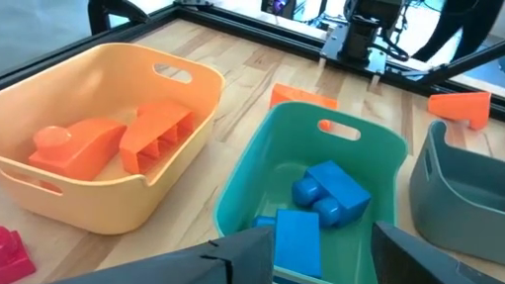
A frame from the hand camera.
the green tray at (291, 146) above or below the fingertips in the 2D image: above
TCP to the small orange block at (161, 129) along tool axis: 9.4 inches
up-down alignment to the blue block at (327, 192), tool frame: down by 2.6 inches
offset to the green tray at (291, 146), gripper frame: left by 0.5 inches / down by 1.3 inches / forward by 10.3 inches
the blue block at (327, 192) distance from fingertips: 8.6 inches
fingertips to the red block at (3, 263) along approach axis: 3.6 inches
